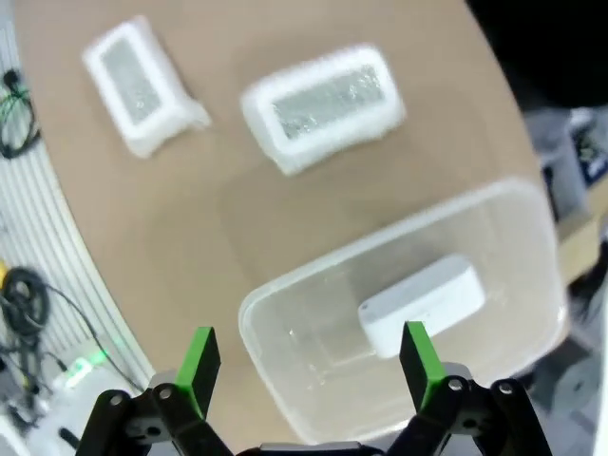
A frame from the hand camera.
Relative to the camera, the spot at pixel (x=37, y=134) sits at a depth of 509 millimetres.
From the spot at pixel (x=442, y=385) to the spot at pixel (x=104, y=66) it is 422 millimetres.
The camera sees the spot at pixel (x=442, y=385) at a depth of 95 millimetres.
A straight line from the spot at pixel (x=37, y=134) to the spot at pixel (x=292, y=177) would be 533 millimetres long.
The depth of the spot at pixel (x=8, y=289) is 546 millimetres.
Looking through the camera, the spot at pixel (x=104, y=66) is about 315 millimetres away.
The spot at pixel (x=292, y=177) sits 391 millimetres from the camera.
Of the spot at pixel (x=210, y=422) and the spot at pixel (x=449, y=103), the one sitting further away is the spot at pixel (x=210, y=422).
